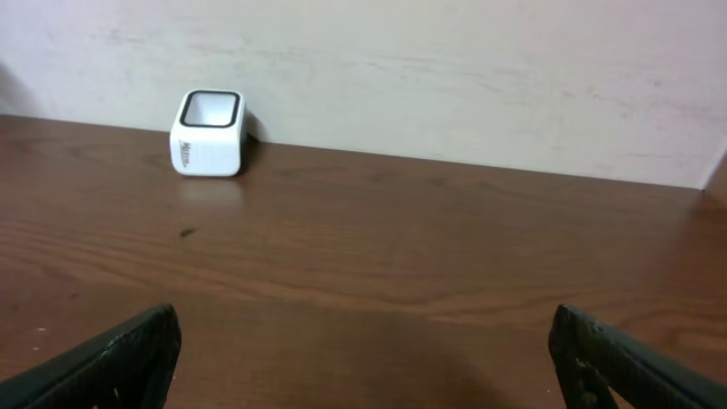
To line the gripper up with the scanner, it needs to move 199 mm to the left.
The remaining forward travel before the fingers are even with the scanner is 392 mm.
